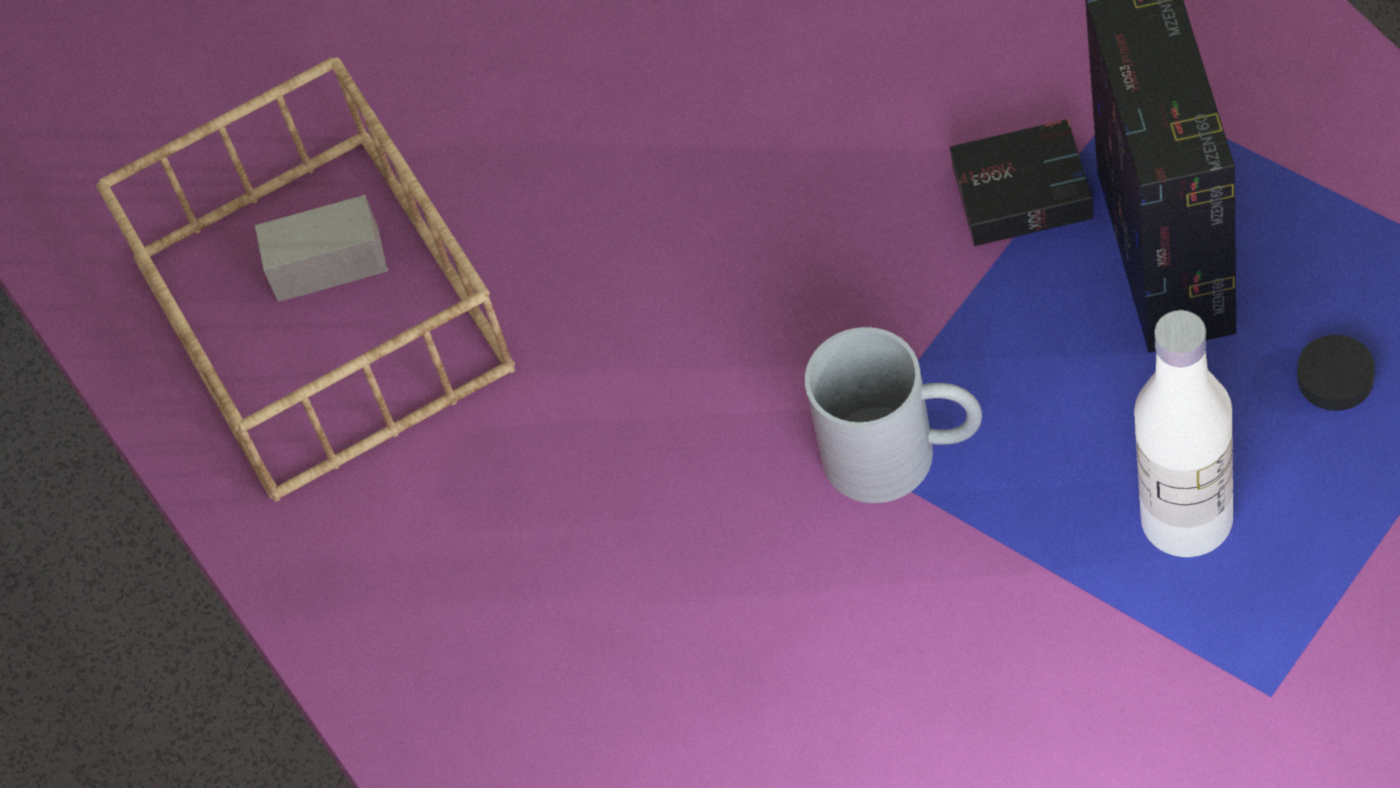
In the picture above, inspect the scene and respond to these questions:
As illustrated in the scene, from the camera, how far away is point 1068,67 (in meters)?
2.418

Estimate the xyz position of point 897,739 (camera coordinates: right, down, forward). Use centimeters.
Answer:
(12.7, 22.2, 216.7)

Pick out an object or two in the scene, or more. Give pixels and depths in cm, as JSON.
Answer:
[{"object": "bottle", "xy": [1184, 444], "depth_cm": 208.3}, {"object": "block", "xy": [321, 248], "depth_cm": 237.7}]

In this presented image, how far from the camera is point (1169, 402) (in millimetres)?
2065

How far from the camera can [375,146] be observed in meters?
2.404

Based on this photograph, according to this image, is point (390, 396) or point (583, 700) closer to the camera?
point (583, 700)

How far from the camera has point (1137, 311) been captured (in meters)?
2.299

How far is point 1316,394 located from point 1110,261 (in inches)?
7.12

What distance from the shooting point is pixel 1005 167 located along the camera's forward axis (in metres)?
2.348

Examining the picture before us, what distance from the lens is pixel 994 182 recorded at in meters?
2.343

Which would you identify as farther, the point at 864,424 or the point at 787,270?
the point at 787,270

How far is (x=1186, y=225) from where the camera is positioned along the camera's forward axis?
2.162 m

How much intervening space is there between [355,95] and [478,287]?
0.193 meters

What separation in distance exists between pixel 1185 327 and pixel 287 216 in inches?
27.42

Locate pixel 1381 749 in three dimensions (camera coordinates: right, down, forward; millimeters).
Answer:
(427, 223, 2117)

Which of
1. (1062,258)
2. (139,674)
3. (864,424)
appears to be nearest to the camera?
(864,424)

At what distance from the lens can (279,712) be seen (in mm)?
3102

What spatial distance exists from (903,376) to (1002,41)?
12.82 inches
